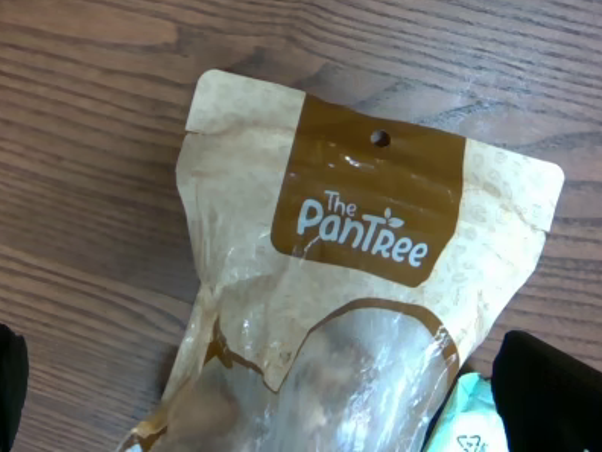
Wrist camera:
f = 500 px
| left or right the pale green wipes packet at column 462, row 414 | Right |
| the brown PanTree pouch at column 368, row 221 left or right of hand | Right |
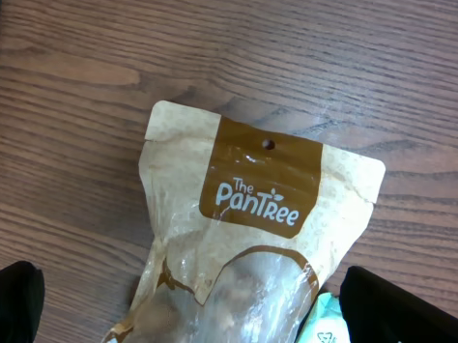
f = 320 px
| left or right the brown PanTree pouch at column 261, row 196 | Right |
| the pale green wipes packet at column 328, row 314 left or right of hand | Right |
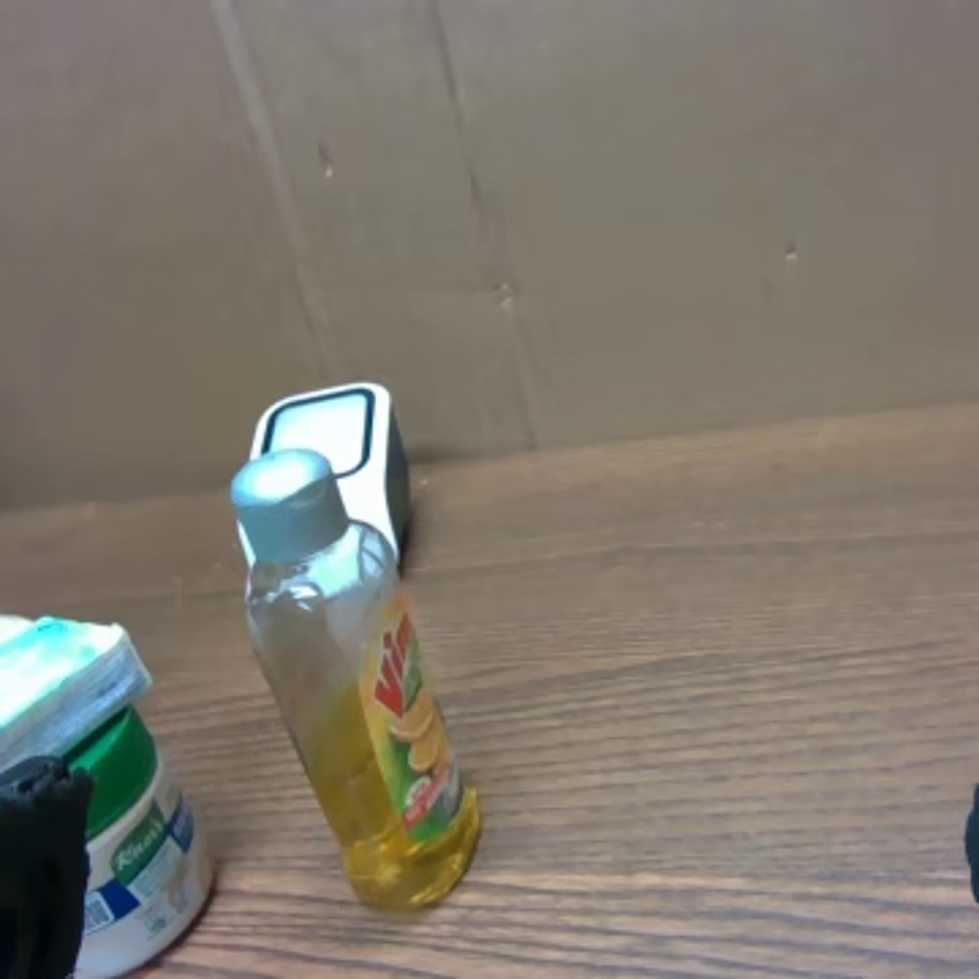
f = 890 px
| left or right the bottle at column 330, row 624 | Left |
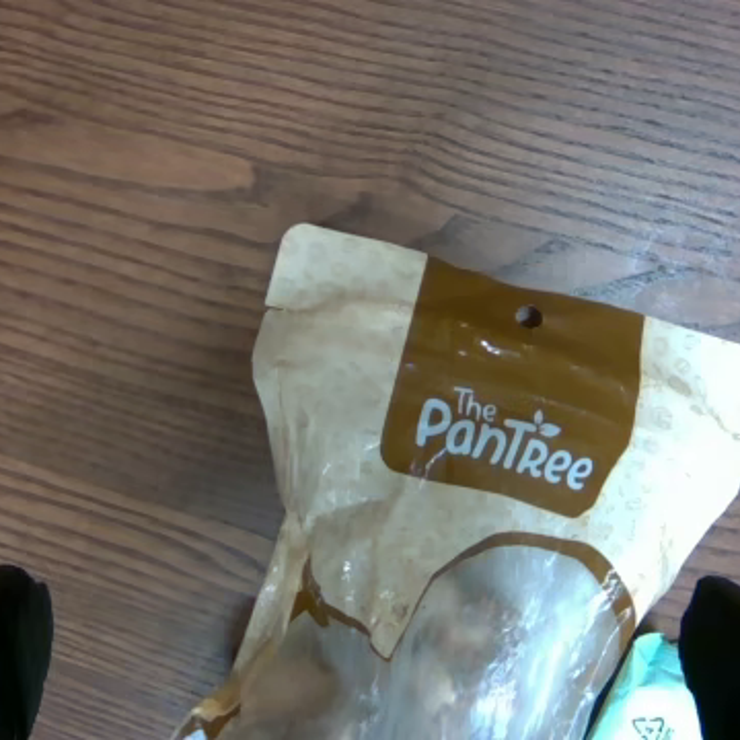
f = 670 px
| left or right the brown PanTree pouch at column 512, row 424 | Right |
